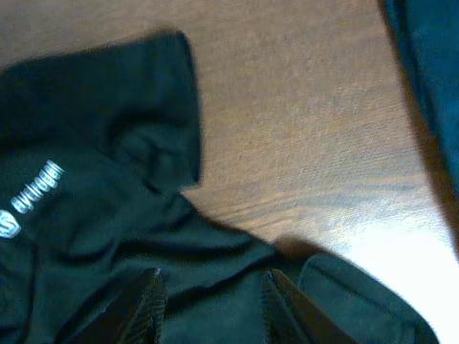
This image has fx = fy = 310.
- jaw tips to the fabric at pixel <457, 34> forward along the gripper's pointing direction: 195 millimeters
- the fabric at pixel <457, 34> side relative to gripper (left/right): right
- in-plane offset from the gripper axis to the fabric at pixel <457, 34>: 193 millimeters to the right and 68 millimeters up
